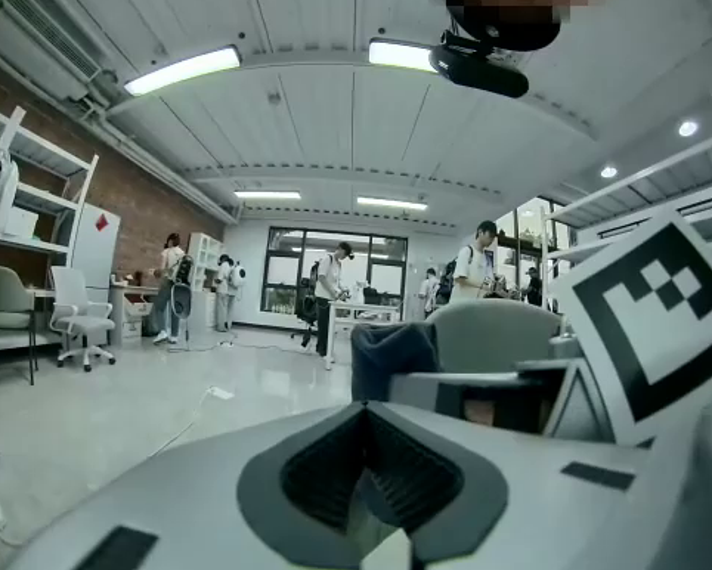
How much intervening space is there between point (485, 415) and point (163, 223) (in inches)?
188.70

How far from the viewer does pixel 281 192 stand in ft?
11.92

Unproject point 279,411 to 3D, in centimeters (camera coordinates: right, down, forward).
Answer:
(-55.4, 91.5, 143.1)

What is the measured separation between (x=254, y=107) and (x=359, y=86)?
125.6cm

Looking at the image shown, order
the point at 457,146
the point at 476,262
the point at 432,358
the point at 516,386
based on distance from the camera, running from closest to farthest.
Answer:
the point at 516,386, the point at 432,358, the point at 476,262, the point at 457,146

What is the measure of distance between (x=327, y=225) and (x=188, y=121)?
334.6cm

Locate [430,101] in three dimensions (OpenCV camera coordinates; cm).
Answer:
(78.0, -195.2, 190.3)

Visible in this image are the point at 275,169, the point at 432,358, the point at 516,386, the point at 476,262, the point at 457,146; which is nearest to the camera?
the point at 516,386

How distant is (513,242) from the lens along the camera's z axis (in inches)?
213.00

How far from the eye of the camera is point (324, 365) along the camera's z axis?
2.70m

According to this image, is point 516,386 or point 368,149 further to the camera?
point 368,149

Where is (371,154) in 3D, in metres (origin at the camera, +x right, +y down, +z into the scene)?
(0.223, -1.914, 2.985)

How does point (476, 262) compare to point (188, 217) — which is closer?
point (476, 262)

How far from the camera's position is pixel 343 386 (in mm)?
2074

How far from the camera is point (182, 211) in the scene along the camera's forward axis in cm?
360.4

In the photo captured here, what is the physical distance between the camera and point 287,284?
16.054 ft

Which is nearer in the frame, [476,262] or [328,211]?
[476,262]

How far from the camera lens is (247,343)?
3366mm

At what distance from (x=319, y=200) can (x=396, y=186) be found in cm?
184.6

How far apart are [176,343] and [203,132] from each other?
302.8 centimetres

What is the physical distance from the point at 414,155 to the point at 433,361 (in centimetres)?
344.9

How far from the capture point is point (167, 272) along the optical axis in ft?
8.19

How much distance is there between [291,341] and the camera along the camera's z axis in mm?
3909
